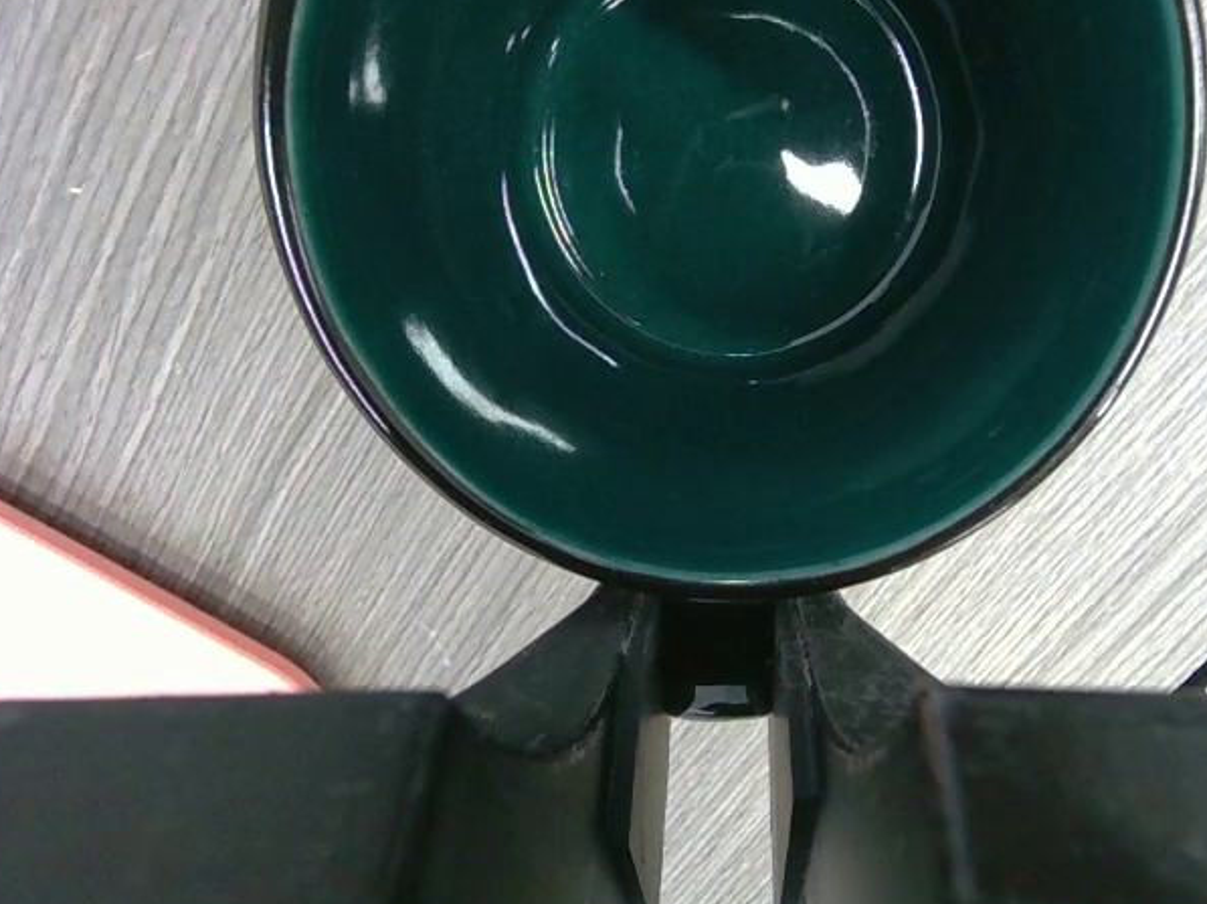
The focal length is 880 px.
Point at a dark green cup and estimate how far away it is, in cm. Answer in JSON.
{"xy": [732, 219], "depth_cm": 16.0}
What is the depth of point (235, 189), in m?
0.190
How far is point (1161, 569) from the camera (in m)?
0.227
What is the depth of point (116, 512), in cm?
21.6
